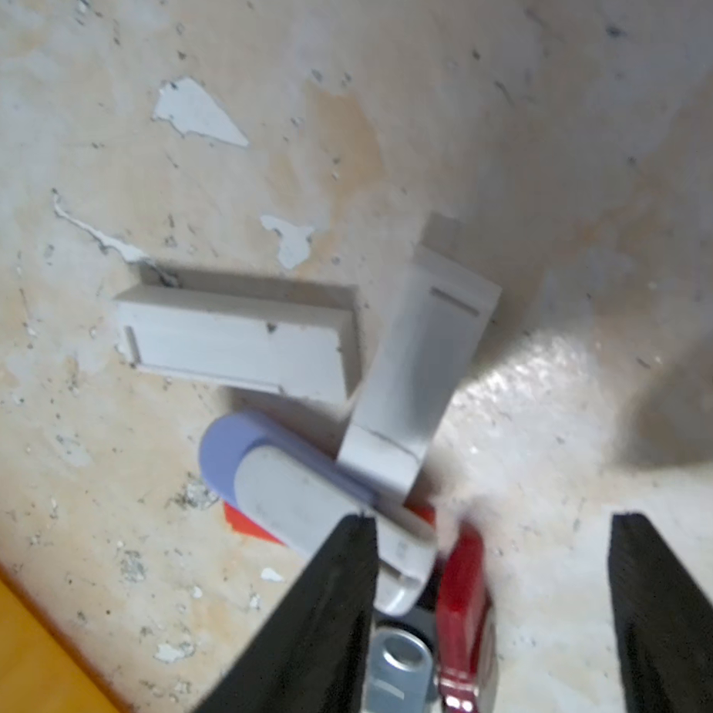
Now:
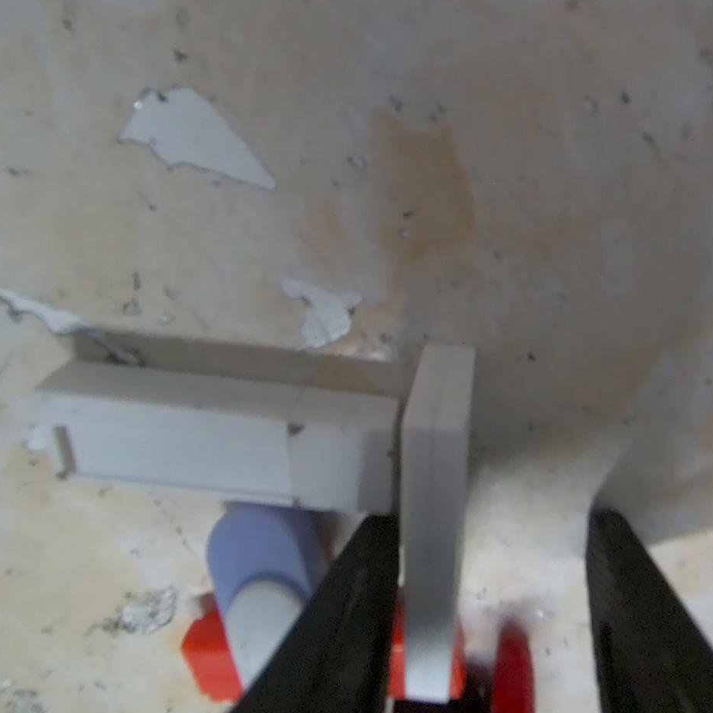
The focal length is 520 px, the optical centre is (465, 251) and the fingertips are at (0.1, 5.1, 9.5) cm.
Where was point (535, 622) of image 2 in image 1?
[486, 521]
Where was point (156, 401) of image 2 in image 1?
[183, 307]
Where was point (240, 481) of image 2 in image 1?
[243, 372]
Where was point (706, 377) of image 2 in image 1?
[586, 291]
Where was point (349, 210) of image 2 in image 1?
[297, 159]
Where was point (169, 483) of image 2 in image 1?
[198, 373]
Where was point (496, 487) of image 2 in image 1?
[436, 392]
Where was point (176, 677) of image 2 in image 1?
[227, 550]
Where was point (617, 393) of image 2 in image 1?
[515, 306]
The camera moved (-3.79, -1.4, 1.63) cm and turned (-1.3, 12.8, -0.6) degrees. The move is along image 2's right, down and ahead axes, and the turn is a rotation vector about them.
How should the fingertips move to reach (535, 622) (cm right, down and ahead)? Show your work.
Match in image 1: (486, 521)
Lens distortion: small
Corrected for the turn = (486, 521) rotated by (1.3, -12.8, 0.6) degrees = (366, 510)
Disparity in x = 366 - 535 = -169 px
Pixels from centre = 366 - 465 = -99 px
Depth = (focal length * move right - pixels from centre * move ahead) / disparity = (520 * (-3.79) - (-99) * 1.63) / (-169) = (-1970.8 - (-161.37)) / (-169) = -1809.43 / (-169) = 10.7 cm
Right of the camera ~ 1.4 cm
Down from the camera ~ 7.1 cm
From the fingertips = (right, down, depth) - fingertips = (1.4, 7.1, 10.7) - (0.1, 5.1, 9.5) = (1.3, 2.0, 1.2) cm
Between the fingers? no
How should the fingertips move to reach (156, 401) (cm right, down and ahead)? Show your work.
Match in image 1: (183, 307)
Lens distortion: small
Corrected for the turn = (183, 307) rotated by (1.3, -12.8, 0.6) degrees = (9, 299)
Disparity in x = 9 - 156 = -147 px
Pixels from centre = 9 - 465 = -456 px
Depth = (focal length * move right - pixels from centre * move ahead) / disparity = (520 * (-3.79) - (-456) * 1.63) / (-147) = (-1970.8 - (-743.28)) / (-147) = -1227.52 / (-147) = 8.4 cm
Right of the camera = (x - centre x) * depth / focal length = (156 - 465) * 8.4 / 520 = -5.0 cm
Down from the camera = (y - centre y) * depth / focal length = (401 - 251) * 8.4 / 520 = 2.4 cm
From the fingertips = (right, down, depth) - fingertips = (-5.0, 2.4, 8.4) - (0.1, 5.1, 9.5) = (-5.1, -2.7, -1.1) cm
Between the fingers? no
